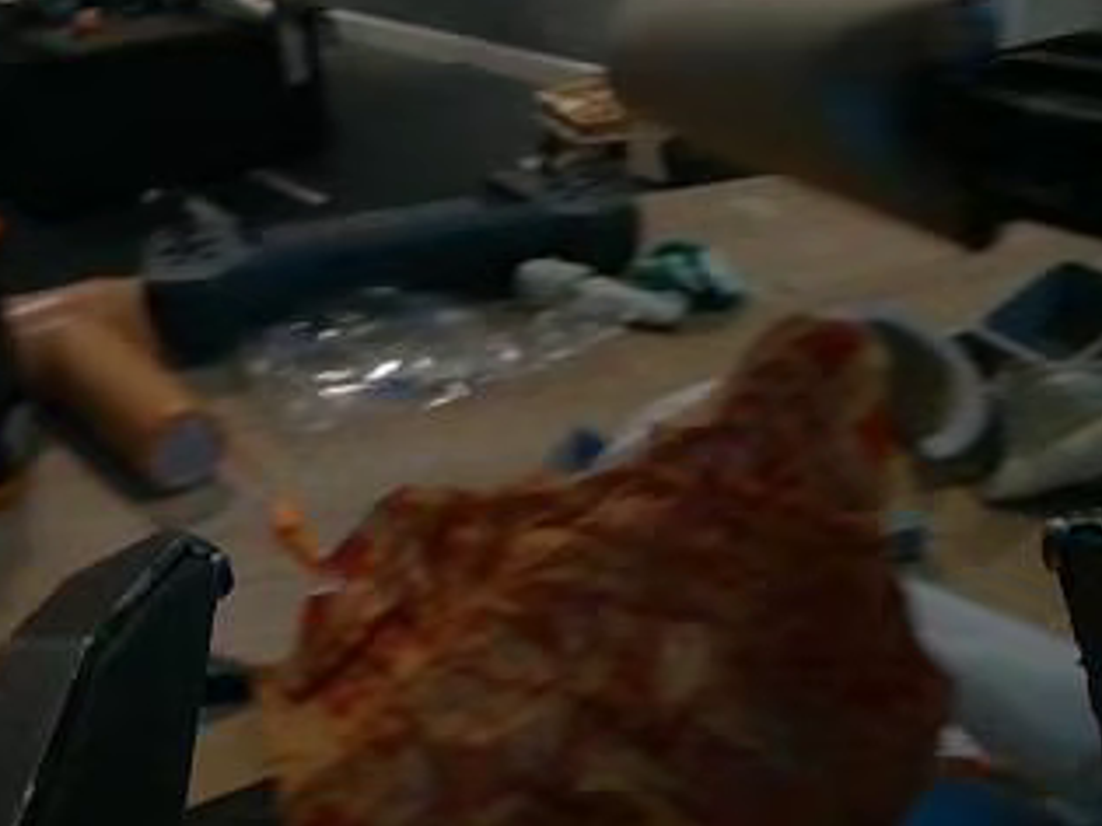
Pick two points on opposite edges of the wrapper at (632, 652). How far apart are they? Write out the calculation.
Physical size ≈ 14.3 cm
Opposite edges: (265, 725), (903, 600)
Size in the image = √((903 - 265)² + (725 - 600)²) = 650 px
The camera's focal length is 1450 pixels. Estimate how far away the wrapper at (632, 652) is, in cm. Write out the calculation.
Depth = focal length · physical size / size in the image = 1450 · 14.3 / 650 = 31.9 cm
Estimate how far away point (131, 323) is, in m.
0.54
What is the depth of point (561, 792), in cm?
28.6
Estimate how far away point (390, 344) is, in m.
0.56
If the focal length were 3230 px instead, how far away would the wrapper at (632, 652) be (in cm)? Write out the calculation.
Depth = focal length · physical size / size in the image = 3230 · 14.3 / 650 = 71.1 cm
